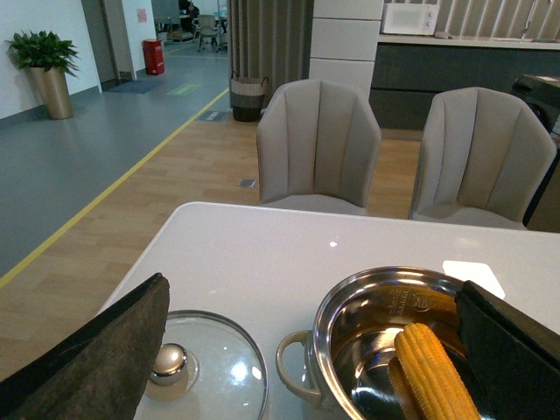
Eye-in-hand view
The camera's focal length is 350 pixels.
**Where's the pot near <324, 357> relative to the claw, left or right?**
Right.

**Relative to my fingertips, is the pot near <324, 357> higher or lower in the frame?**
Lower.

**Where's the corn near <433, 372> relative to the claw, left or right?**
Right.

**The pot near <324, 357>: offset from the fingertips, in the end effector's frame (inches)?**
Right by 1.4 in; down by 8.9 in; forward by 5.9 in.

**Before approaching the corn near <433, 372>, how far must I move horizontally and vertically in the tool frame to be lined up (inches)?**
Right by 5.5 in; down by 9.0 in.

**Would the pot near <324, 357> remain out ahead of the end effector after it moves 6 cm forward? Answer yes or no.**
Yes.

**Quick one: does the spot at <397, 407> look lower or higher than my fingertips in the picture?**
Lower.

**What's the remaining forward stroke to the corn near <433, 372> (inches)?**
Approximately 5.3 in.

